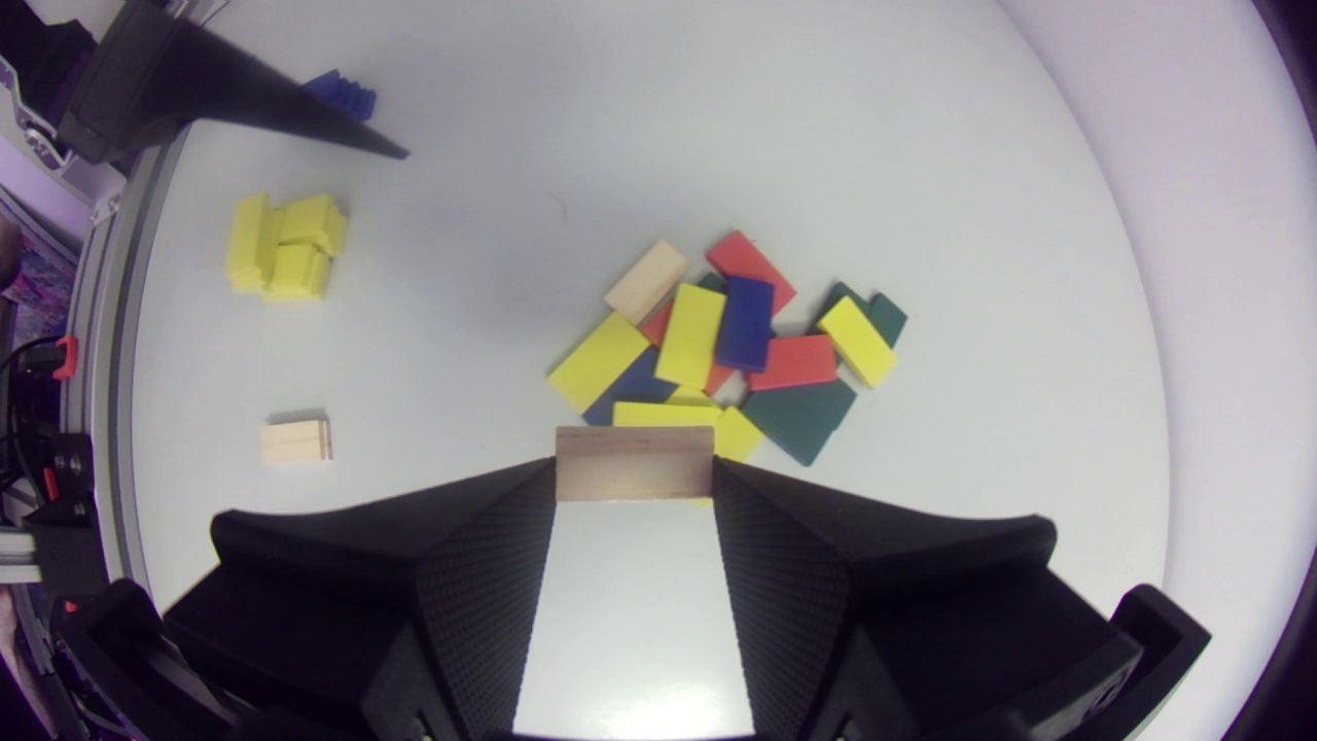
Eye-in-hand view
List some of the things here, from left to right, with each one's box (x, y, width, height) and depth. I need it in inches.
1. yellow block: [225, 191, 57, 101]; 6.2 in
2. yellow block: [262, 243, 68, 58]; 6.9 in
3. yellow block: [279, 193, 68, 63]; 7.2 in
4. yellow block: [547, 312, 102, 102]; 7.8 in
5. dark blue block: [582, 347, 94, 79]; 7.8 in
6. yellow block: [612, 401, 109, 26]; 7.4 in
7. red block: [640, 299, 33, 48]; 7.9 in
8. yellow block: [654, 284, 72, 104]; 7.7 in
9. yellow block: [714, 407, 50, 55]; 7.7 in
10. dark blue block: [714, 277, 60, 96]; 7.6 in
11. dark green block: [741, 390, 91, 76]; 7.8 in
12. red block: [747, 334, 91, 58]; 7.8 in
13. yellow block: [818, 296, 78, 91]; 8.0 in
14. dark green block: [866, 292, 41, 56]; 8.4 in

